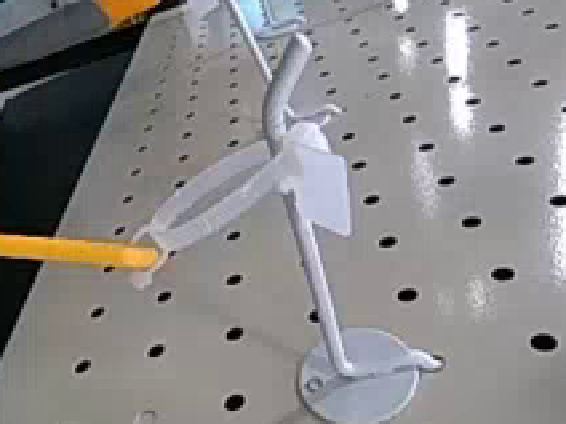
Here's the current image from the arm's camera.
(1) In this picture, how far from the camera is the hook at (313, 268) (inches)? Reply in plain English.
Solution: The range from the camera to the hook at (313, 268) is 5.8 in.
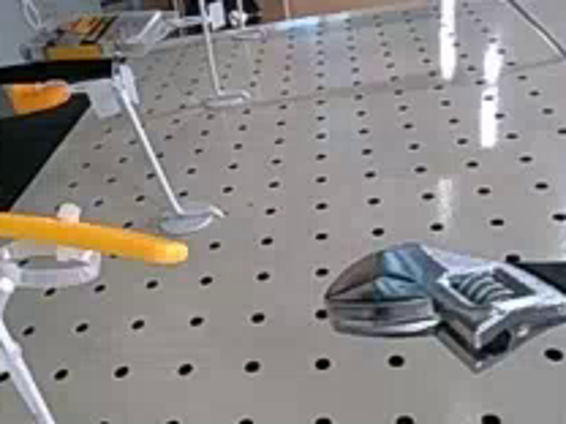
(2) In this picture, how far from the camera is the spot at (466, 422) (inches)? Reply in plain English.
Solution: The range from the camera to the spot at (466, 422) is 8.5 in.
